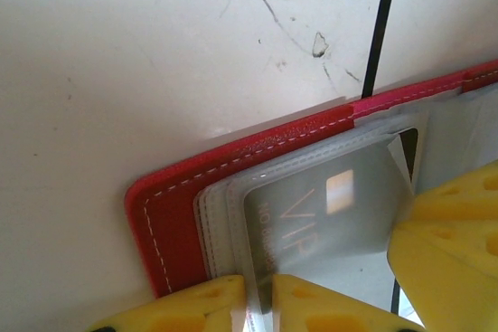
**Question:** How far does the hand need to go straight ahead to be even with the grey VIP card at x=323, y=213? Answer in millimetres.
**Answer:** 9mm.

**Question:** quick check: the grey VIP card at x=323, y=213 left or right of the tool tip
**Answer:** Right.

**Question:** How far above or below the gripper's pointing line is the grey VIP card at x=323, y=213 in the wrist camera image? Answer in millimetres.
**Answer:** Up 18mm.

